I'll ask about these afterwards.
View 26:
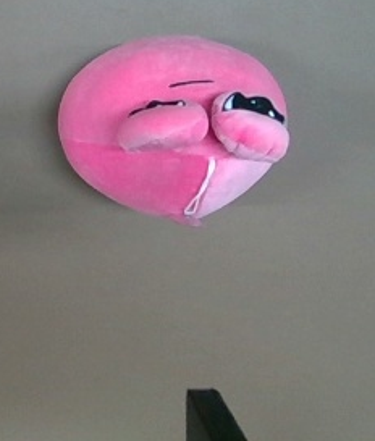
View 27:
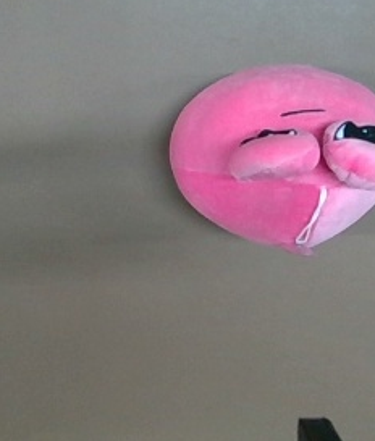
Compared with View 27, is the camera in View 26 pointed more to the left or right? right
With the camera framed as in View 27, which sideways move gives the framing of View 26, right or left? right
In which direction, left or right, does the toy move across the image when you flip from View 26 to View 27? right
